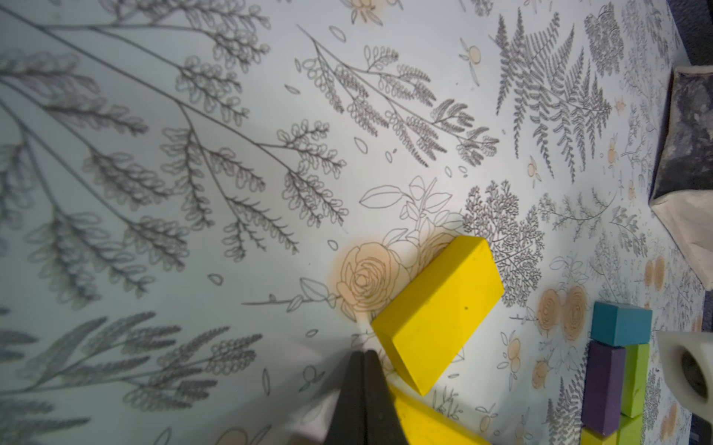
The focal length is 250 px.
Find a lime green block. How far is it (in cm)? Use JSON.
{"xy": [637, 351], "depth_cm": 22.1}
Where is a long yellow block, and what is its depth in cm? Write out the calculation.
Pixel: (427, 323)
Edges: (413, 280), (471, 335)
Apparent size = sqrt((471 - 413)^2 + (335 - 280)^2) = 80 px
Actual size ≈ 3.3 cm
Distance from the camera = focal length * actual size / apparent size = 250 * 3.3 / 80 = 10.3 cm
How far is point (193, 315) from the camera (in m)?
0.071
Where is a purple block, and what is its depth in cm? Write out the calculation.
Pixel: (607, 357)
Edges: (584, 387), (622, 391)
Apparent size = sqrt((622 - 584)^2 + (391 - 387)^2) = 38 px
Actual size ≈ 3.0 cm
Distance from the camera = focal length * actual size / apparent size = 250 * 3.0 / 38 = 19.7 cm
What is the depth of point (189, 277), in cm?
7.0
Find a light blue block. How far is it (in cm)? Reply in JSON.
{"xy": [620, 322], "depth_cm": 19.8}
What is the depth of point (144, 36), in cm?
6.4
